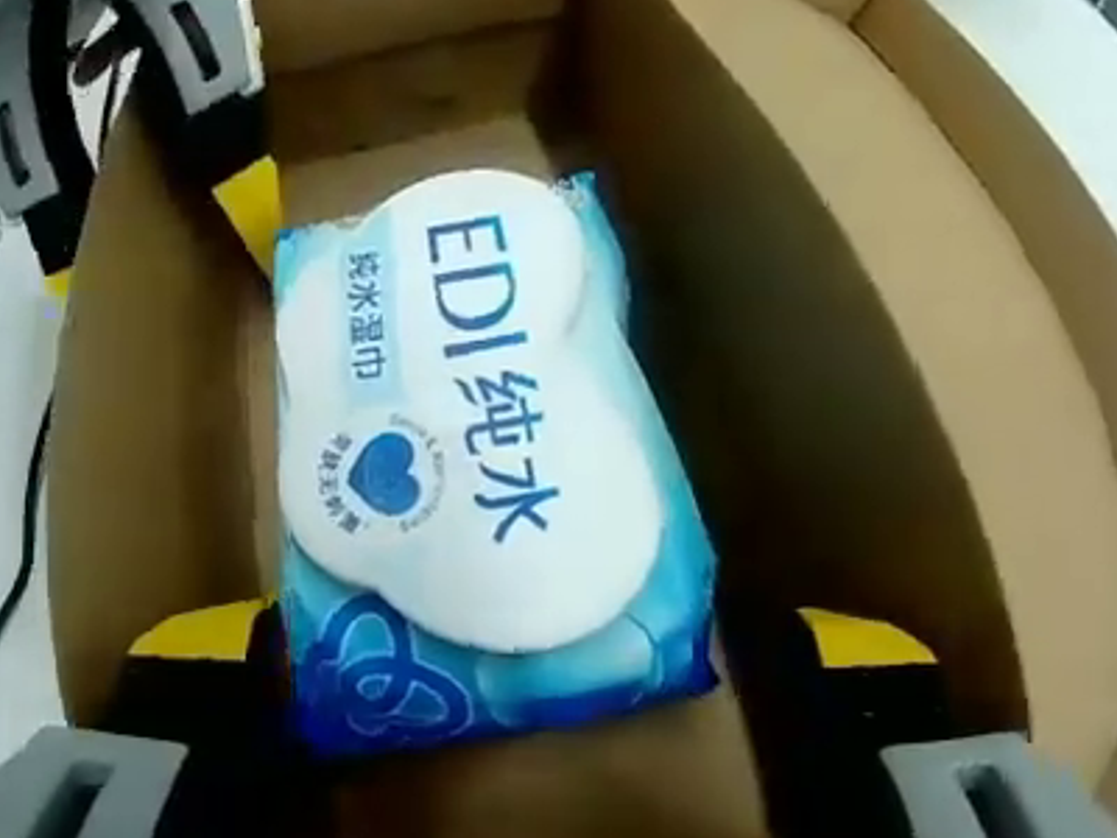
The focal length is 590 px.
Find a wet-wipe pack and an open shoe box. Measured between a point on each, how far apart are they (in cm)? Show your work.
Wet-wipe pack: pixel (484, 467), depth ≈ 10.7 cm
Open shoe box: pixel (917, 314), depth ≈ 9.0 cm
Difference across the image ≈ 8.5 cm
Depth difference = 10.7 - 9.0 = 1.7 cm
Straight-line distance = √(difference across the image² + depth difference²) = √(8.5² + 1.7²) = 8.7 cm
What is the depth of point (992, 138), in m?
0.164
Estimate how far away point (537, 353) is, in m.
0.117
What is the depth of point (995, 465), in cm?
7.8
